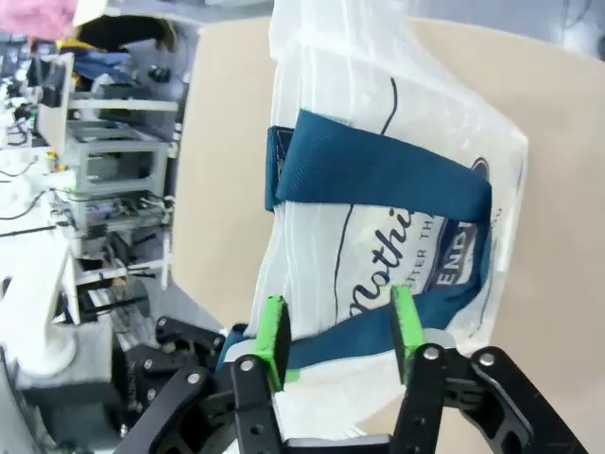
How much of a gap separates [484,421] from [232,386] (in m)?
0.08

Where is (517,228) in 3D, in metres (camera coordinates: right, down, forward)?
(0.248, -0.008, 0.334)

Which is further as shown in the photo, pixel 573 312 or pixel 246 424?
pixel 573 312

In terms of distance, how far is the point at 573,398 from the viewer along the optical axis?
27.3 cm

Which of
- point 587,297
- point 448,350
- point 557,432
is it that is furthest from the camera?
point 587,297

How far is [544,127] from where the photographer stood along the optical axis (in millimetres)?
299

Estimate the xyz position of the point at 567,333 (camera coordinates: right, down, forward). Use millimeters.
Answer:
(303, 109, 290)

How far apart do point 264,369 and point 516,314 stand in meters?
0.36

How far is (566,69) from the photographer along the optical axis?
0.859ft

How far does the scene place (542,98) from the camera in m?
0.30

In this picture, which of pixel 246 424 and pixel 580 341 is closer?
pixel 246 424

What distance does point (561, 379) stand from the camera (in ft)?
0.95

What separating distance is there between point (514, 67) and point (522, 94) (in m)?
0.03

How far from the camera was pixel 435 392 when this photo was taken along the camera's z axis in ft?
0.26

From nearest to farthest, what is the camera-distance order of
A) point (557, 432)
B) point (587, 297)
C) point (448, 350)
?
1. point (557, 432)
2. point (448, 350)
3. point (587, 297)

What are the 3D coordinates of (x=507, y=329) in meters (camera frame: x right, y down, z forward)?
(0.247, 0.110, 0.344)

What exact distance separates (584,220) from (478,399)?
0.32 meters

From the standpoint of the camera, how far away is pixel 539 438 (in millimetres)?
58

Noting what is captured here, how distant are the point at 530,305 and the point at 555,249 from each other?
70 millimetres

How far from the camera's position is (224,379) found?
3.80 inches

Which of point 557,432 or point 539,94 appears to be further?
point 539,94

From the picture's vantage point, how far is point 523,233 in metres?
0.33

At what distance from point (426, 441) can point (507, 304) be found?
0.35 metres
